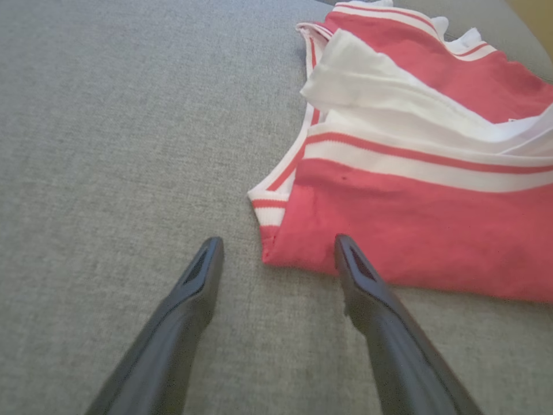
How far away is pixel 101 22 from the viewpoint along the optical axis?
166 millimetres

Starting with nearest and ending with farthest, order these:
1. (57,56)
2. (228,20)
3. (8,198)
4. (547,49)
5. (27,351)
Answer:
(27,351), (8,198), (57,56), (228,20), (547,49)

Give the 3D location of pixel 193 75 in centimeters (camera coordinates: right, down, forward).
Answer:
(-4.4, -7.1, 15.3)

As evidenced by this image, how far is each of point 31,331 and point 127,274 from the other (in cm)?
3.0

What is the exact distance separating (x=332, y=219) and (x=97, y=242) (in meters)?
0.086

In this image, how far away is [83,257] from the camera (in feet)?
0.302

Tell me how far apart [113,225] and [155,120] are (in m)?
0.055

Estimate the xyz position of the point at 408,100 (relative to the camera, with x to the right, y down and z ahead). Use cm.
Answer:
(6.4, -5.2, 13.6)

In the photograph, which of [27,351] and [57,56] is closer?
[27,351]

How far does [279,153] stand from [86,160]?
8.1 centimetres

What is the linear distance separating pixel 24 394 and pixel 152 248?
0.053 m

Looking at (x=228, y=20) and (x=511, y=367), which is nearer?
(x=511, y=367)

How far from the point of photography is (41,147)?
110 mm

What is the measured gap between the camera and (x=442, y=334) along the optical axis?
0.347 ft

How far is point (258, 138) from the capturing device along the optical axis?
0.137m

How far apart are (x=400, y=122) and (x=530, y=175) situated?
0.064 metres

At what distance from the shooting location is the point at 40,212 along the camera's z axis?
97 mm

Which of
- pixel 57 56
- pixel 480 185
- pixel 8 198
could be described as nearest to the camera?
pixel 8 198

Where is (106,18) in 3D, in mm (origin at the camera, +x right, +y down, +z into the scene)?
(-102, -114, 169)

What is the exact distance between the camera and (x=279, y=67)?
174 mm

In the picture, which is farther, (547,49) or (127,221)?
(547,49)

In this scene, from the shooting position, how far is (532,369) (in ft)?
0.351

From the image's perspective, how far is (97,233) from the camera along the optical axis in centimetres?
9.7
